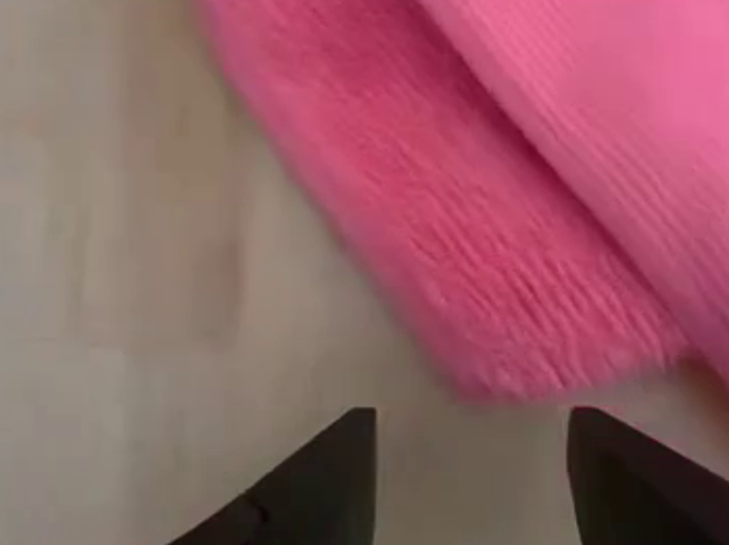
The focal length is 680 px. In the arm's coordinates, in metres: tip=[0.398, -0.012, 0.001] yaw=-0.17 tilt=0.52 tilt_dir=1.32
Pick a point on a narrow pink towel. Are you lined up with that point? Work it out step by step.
Narrow pink towel: pixel (510, 282)
Where the gripper would land: (484, 431)
Gap right in the picture ≈ 0.004 m
Gap up in the picture ≈ 0.024 m
Picture right, in the arm's axes = (cos(yaw), sin(yaw)) = (cos(-0.17), sin(-0.17)) = (0.986, -0.169)
Picture up, in the arm's axes = (-sin(yaw), cos(yaw)) = (0.169, 0.986)
Move = gap right * picture right + gap up * picture up = 0.004 * (0.986, -0.169) + 0.024 * (0.169, 0.986) = (0.008, 0.023) m
Goal = tip + move = (0.398, -0.012) + (0.008, 0.023) = (0.406, 0.011) m
Length of the move = sqrt(0.008^2 + 0.023^2) = 0.024 m
Lined up (within 0.02 m)? 0.024 >= 0.02, so no
